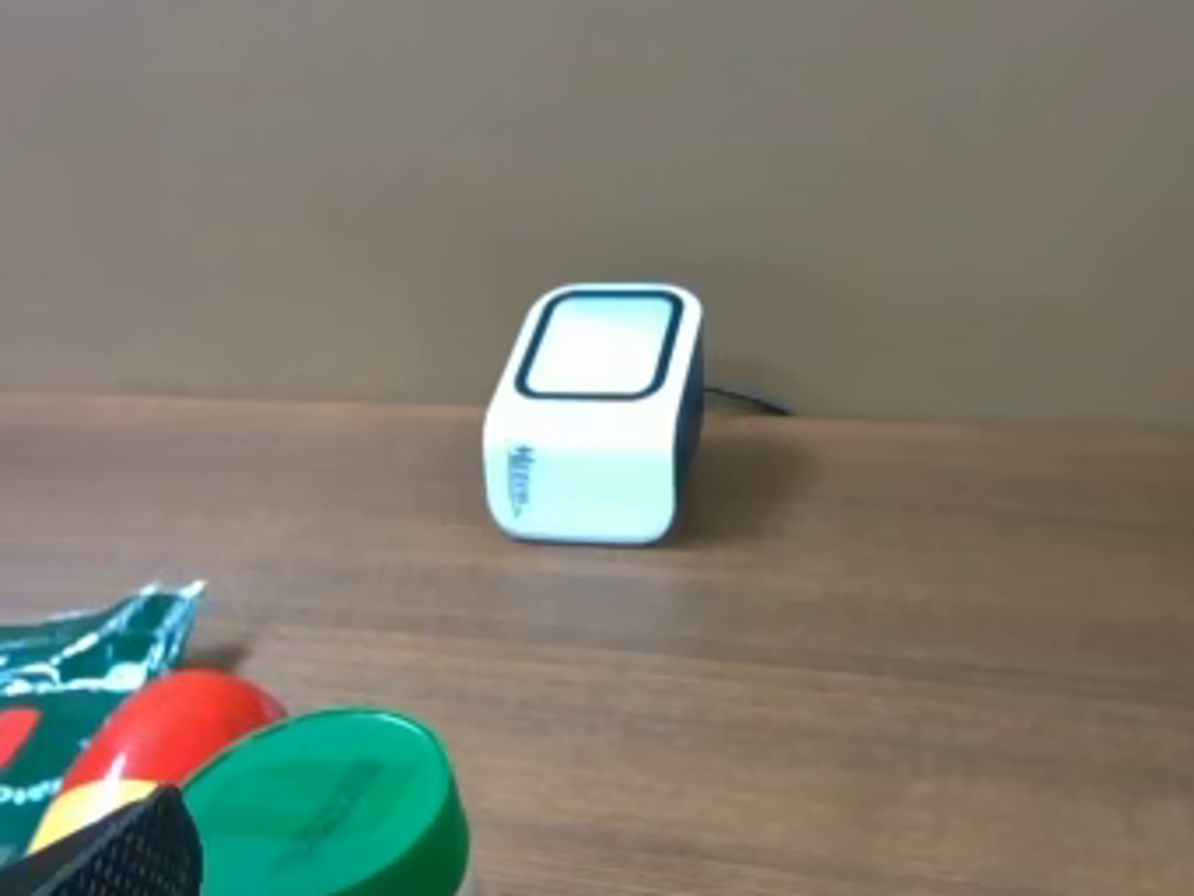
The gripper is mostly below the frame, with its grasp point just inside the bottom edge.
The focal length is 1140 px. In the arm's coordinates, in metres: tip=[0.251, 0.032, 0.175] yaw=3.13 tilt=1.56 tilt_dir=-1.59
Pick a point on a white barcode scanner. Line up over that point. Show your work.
White barcode scanner: pixel (597, 404)
Going straight down, the gripper lands: below the picture
Error right in the picture ~ -0.074 m
Error up in the picture ~ 0.402 m
Picture right, in the arm's axes = (cos(yaw), sin(yaw)) = (cos(3.13), sin(3.13)) = (-1.000, 0.012)
Picture up, in the arm's axes = (-sin(yaw), cos(yaw)) = (-0.012, -1.000)
Move = error right * picture right + error up * picture up = -0.074 * (-1.000, 0.012) + 0.402 * (-0.012, -1.000) = (0.069, -0.403) m
Goal = tip + move = (0.251, 0.032) + (0.069, -0.403) = (0.320, -0.371) m
Distance to move = sqrt(0.069**2 + (-0.403)**2) = 0.409 m
Lined up before the move (within 0.02 m)? 0.409 >= 0.02, so no
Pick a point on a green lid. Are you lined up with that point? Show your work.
Green lid: pixel (323, 799)
Going straight down, the gripper lands: below the picture
Error right in the picture ~ -0.090 m
Error up in the picture ~ 0.107 m
Picture right, in the arm's axes = (cos(yaw), sin(yaw)) = (cos(3.13), sin(3.13)) = (-1.000, 0.012)
Picture up, in the arm's axes = (-sin(yaw), cos(yaw)) = (-0.012, -1.000)
Move = error right * picture right + error up * picture up = -0.090 * (-1.000, 0.012) + 0.107 * (-0.012, -1.000) = (0.089, -0.108) m
Goal = tip + move = (0.251, 0.032) + (0.089, -0.108) = (0.340, -0.076) m
Distance to move = sqrt(0.089**2 + (-0.108)**2) = 0.140 m
Lined up (within 0.02 m)? 0.140 >= 0.02, so no
